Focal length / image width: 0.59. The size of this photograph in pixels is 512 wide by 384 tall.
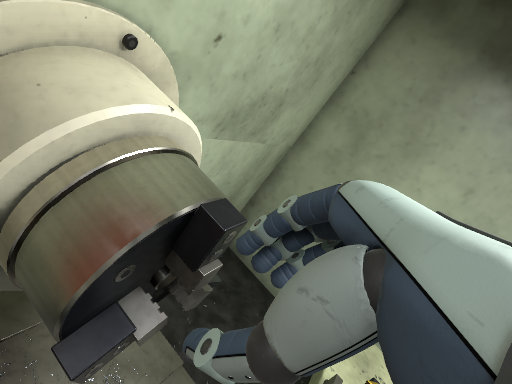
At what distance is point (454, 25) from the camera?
0.593 meters

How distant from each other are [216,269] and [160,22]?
8.33 inches

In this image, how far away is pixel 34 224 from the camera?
0.177 m

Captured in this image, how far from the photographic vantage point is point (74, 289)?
0.163 meters

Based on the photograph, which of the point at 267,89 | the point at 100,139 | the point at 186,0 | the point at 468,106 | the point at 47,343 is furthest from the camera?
the point at 468,106

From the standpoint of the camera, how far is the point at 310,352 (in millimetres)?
78

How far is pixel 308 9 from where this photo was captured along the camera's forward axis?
0.404 m

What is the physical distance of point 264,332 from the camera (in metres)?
0.090

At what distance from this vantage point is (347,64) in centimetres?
64.5

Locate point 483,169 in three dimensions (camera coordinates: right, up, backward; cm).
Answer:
(44.1, 4.4, -59.5)

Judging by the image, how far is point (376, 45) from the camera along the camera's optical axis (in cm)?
65.8

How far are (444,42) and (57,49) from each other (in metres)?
0.671

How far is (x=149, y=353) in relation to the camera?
41.0 cm

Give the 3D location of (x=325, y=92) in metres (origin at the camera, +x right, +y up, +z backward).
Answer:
(0.151, 0.217, -0.669)

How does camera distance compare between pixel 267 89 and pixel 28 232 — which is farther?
pixel 267 89

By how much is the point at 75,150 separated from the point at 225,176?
42.0cm

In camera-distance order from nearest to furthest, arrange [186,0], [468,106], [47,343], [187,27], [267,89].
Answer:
[186,0] < [187,27] < [47,343] < [267,89] < [468,106]

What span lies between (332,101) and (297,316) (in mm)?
696

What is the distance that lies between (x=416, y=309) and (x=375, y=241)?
24 mm

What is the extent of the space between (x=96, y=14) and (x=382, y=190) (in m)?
0.225

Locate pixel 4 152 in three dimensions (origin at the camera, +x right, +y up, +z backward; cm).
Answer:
(-13.2, 2.1, -16.1)

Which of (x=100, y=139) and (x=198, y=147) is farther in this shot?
(x=198, y=147)

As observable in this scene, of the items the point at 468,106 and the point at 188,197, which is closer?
the point at 188,197
